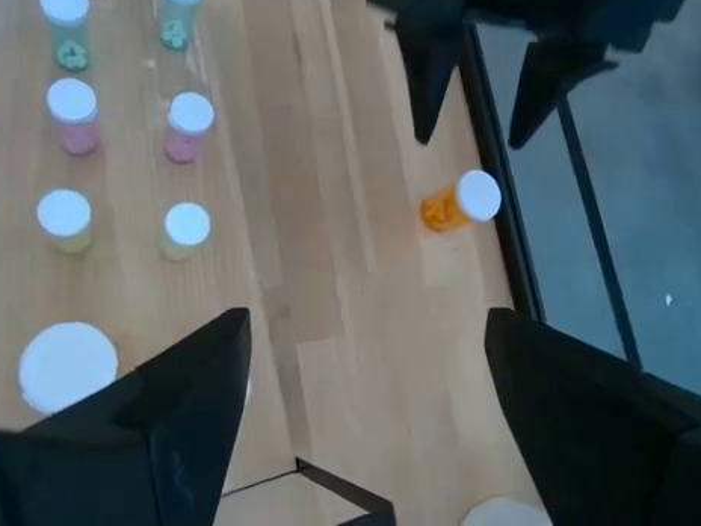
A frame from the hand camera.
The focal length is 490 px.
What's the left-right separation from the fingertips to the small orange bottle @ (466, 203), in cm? Maybe 11.9 cm right.
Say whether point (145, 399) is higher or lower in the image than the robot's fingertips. Point (145, 399) is lower in the image.
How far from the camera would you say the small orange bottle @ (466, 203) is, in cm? The camera is 42.9 cm from the small orange bottle @ (466, 203).
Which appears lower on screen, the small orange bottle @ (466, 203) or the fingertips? In the picture, the fingertips appear lower than the small orange bottle @ (466, 203).
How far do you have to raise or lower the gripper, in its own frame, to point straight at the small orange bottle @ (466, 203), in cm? The TCP, moving up or down in the gripper's frame to center on the small orange bottle @ (466, 203), needs to go 5.4 cm down.
